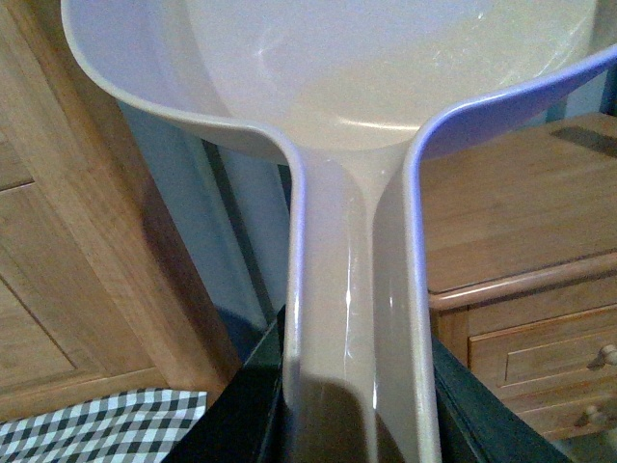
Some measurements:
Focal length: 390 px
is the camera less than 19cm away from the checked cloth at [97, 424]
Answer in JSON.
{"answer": false}
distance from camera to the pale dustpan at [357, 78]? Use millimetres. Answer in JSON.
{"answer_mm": 167}
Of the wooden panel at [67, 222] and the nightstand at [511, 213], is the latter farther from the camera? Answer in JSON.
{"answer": true}
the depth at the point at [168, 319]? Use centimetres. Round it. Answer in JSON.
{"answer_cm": 36}
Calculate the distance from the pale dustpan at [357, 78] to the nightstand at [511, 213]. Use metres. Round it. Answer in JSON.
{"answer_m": 0.45}
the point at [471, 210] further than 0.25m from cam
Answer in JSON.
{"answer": true}
